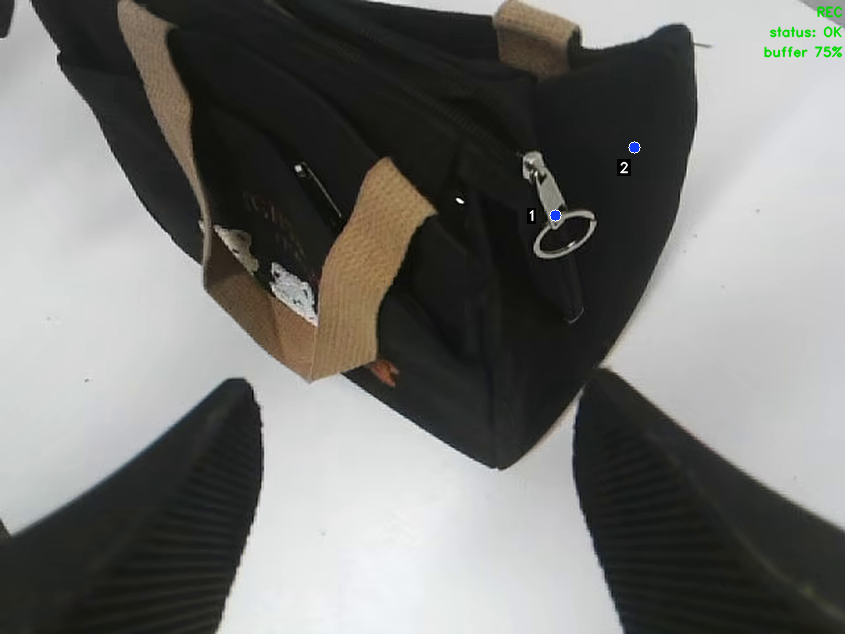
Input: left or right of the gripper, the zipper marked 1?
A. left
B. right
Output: B
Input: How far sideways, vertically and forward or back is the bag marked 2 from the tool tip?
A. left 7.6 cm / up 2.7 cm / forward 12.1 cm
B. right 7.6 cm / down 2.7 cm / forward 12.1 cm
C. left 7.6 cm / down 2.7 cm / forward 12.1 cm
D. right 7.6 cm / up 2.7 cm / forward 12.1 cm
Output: D
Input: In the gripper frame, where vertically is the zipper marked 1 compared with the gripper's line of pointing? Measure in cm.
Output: Up 0.3 cm.
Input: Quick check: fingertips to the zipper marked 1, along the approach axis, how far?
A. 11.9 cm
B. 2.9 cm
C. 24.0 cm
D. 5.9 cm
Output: A
